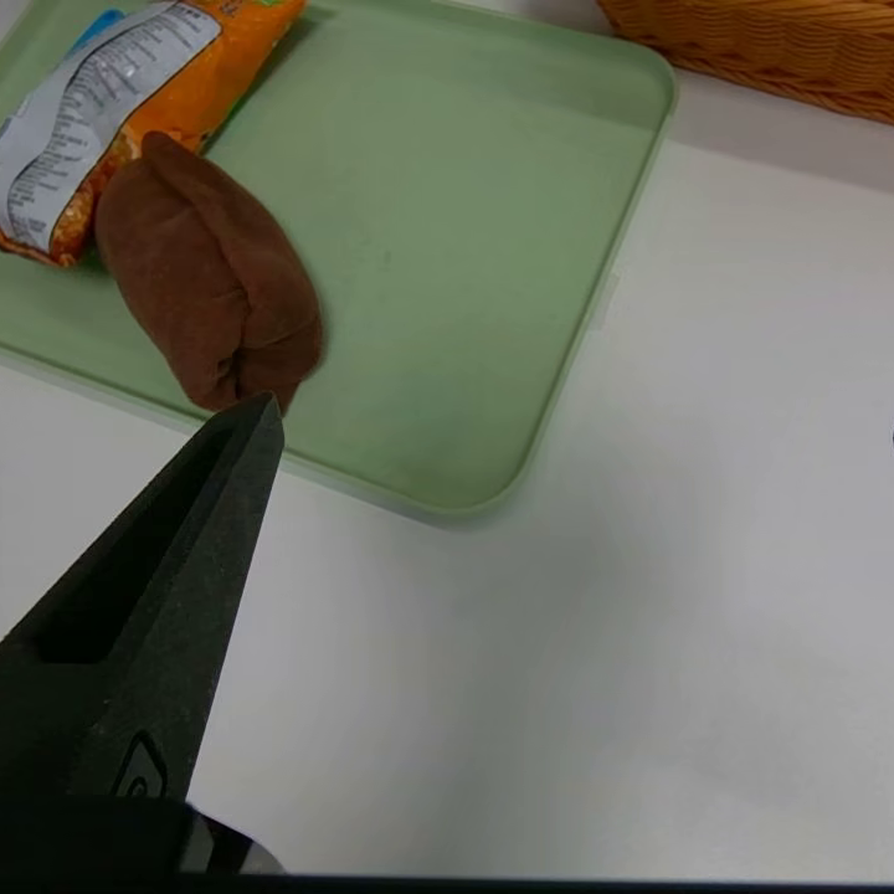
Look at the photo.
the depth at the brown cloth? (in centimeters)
32.1 centimetres.
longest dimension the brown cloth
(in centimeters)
12.2 centimetres.
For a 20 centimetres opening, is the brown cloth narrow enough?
Yep.
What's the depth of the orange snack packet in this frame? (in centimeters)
38.4 centimetres.
